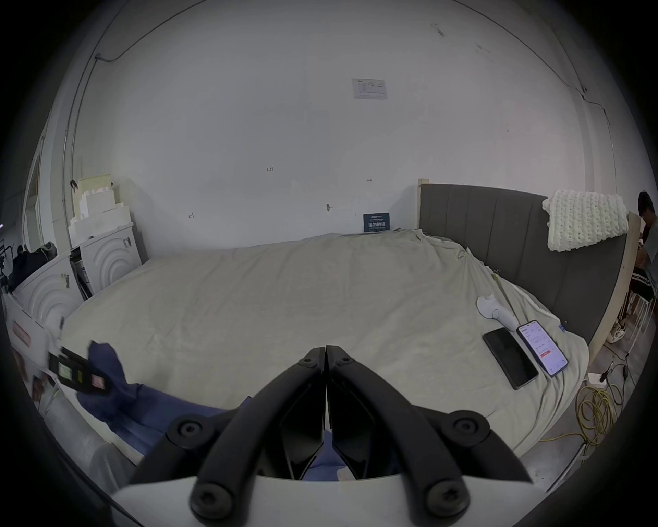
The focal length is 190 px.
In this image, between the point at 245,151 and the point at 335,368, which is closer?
the point at 335,368

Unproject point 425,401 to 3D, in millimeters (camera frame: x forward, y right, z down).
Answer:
(239, 156, 223)

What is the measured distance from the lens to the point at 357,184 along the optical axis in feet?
3.758

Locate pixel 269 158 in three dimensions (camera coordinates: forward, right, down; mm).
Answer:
(1056, -369, -652)

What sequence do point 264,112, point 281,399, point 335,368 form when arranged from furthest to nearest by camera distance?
point 264,112 > point 335,368 > point 281,399

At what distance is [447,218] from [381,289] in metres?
0.574

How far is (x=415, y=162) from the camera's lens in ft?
3.573

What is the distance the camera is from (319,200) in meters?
1.172

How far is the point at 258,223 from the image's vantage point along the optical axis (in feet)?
3.948

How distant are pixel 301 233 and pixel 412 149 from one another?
0.928 meters

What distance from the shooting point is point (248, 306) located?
0.528 metres

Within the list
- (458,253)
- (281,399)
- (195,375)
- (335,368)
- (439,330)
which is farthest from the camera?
(458,253)

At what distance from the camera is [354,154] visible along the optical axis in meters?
1.074

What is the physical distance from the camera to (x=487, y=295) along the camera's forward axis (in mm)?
426

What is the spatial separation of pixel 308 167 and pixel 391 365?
1123 millimetres

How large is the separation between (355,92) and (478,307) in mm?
1316

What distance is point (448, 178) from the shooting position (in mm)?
1127

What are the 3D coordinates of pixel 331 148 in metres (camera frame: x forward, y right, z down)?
(1.056, 0.016, -0.702)

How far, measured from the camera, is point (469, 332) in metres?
0.348

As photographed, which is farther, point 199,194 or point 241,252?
point 199,194

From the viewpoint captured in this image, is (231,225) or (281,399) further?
(231,225)

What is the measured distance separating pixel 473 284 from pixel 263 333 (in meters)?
0.601

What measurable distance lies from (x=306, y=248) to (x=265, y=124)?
84.2 centimetres
